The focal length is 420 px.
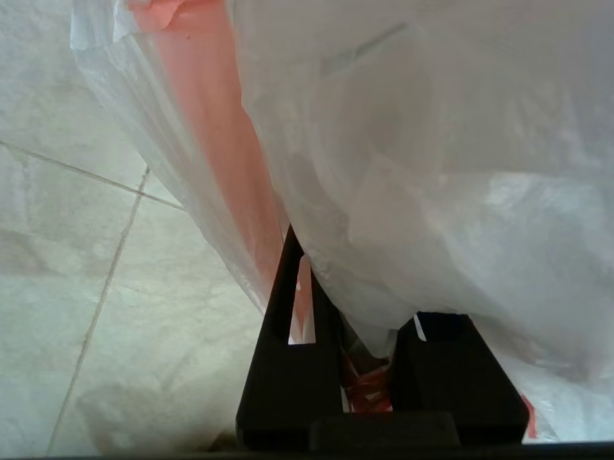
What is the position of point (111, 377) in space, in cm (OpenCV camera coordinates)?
(-21.7, 16.3, 45.4)

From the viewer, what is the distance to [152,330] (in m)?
0.435

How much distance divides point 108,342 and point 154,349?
47 millimetres

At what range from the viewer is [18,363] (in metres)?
0.427

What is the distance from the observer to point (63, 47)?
31.5cm

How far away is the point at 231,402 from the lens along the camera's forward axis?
19.78 inches

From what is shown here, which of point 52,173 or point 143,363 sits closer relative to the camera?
point 52,173

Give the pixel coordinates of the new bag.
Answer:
(415, 192)

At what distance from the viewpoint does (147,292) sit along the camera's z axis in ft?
1.357

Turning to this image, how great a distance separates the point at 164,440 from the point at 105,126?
15.15 inches

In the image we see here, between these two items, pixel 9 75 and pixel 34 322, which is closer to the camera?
pixel 9 75

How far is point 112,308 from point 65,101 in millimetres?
201

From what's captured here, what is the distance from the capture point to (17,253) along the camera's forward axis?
376 mm

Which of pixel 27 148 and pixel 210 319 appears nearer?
pixel 27 148

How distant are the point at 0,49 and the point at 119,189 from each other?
13.0cm

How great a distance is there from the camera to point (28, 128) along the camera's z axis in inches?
13.10

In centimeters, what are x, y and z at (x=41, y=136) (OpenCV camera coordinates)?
(-21.7, -7.6, 33.6)

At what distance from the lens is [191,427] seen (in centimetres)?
50.7
